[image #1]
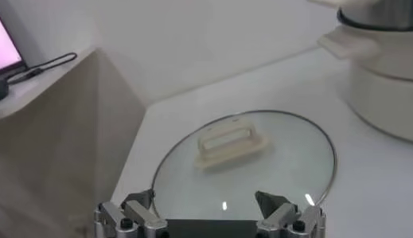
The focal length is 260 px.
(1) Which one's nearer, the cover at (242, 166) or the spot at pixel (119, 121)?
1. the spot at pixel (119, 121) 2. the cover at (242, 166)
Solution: 2. the cover at (242, 166)
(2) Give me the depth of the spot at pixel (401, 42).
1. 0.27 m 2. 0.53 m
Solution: 1. 0.27 m
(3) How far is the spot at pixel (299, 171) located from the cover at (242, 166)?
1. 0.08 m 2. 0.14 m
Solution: 1. 0.08 m
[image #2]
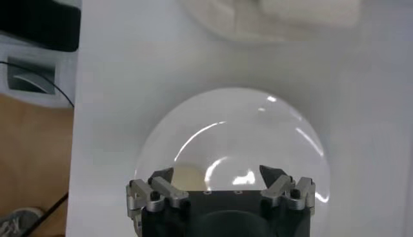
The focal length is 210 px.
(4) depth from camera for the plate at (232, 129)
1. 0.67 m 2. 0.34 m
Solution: 2. 0.34 m
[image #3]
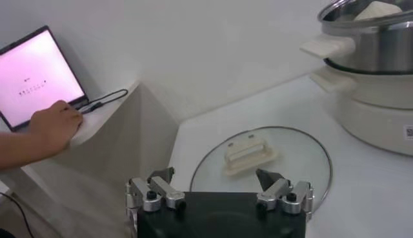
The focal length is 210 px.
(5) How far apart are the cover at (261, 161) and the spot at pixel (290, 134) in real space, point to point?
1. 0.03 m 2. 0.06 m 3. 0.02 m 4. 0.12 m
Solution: 4. 0.12 m
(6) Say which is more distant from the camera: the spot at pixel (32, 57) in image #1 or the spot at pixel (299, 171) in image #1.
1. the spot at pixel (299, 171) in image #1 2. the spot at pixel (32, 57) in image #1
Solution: 2. the spot at pixel (32, 57) in image #1
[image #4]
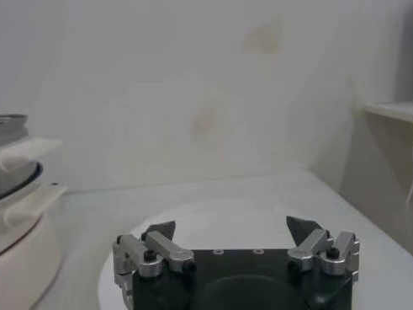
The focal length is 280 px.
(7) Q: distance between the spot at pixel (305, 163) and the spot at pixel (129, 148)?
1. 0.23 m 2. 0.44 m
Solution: 2. 0.44 m
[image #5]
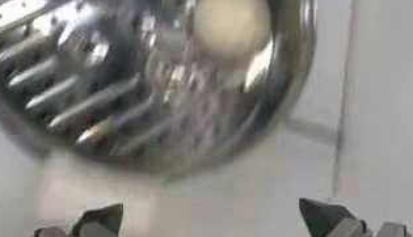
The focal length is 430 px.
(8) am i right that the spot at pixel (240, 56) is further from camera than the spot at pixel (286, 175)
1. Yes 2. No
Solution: 2. No
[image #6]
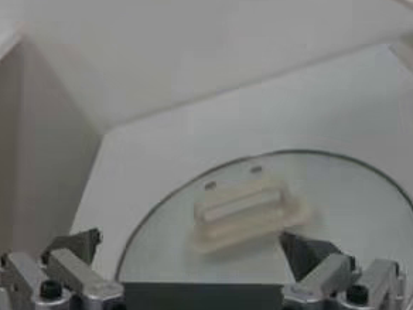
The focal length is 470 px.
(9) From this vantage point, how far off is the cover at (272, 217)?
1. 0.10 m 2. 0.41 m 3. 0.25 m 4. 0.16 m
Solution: 2. 0.41 m
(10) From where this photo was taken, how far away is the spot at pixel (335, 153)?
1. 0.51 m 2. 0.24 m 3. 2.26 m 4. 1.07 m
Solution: 1. 0.51 m
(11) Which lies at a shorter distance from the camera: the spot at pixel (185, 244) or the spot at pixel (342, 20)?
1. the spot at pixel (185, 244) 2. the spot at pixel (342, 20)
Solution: 1. the spot at pixel (185, 244)
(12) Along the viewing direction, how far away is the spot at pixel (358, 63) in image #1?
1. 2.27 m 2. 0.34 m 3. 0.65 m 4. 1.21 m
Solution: 2. 0.34 m
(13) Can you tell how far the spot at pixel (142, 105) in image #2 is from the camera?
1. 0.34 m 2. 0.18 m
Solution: 1. 0.34 m
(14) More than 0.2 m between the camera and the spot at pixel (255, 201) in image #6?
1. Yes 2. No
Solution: 1. Yes
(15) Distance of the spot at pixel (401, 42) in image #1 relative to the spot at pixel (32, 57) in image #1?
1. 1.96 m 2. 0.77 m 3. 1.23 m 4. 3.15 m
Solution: 2. 0.77 m
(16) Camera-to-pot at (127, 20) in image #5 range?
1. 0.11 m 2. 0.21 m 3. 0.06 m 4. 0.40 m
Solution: 4. 0.40 m
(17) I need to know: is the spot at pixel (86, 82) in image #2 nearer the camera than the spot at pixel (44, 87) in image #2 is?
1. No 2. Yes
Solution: 2. Yes
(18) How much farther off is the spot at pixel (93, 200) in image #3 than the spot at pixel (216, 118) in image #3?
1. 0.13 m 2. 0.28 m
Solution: 2. 0.28 m
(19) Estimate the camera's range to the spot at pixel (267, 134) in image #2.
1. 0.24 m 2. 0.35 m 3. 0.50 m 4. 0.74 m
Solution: 2. 0.35 m
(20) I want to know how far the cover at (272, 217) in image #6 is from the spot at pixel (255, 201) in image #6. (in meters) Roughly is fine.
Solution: 0.02 m
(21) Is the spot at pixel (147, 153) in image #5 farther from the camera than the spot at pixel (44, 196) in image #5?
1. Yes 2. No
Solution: 1. Yes
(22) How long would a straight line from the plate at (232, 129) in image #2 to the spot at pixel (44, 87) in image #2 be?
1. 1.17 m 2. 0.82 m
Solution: 2. 0.82 m
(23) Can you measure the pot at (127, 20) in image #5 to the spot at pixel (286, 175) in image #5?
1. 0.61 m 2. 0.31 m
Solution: 2. 0.31 m
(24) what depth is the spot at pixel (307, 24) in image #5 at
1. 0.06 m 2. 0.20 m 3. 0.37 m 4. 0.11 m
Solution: 3. 0.37 m
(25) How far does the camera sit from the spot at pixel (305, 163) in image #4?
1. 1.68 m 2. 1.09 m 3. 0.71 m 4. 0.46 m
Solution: 3. 0.71 m
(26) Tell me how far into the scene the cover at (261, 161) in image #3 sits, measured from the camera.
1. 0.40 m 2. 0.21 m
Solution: 1. 0.40 m
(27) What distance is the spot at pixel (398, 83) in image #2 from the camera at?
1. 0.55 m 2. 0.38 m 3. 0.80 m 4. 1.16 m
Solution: 2. 0.38 m
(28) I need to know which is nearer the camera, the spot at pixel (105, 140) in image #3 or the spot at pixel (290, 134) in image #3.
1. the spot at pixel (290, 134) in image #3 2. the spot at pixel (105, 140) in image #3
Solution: 1. the spot at pixel (290, 134) in image #3
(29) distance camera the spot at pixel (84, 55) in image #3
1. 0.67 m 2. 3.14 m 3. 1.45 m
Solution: 1. 0.67 m
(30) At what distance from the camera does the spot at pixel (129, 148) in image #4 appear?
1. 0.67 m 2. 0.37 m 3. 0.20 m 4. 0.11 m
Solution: 1. 0.67 m
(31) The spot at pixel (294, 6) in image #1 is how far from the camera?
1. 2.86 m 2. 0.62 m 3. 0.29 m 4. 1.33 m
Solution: 2. 0.62 m
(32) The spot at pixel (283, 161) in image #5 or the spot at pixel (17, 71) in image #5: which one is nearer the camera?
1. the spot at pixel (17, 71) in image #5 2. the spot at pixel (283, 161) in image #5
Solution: 1. the spot at pixel (17, 71) in image #5
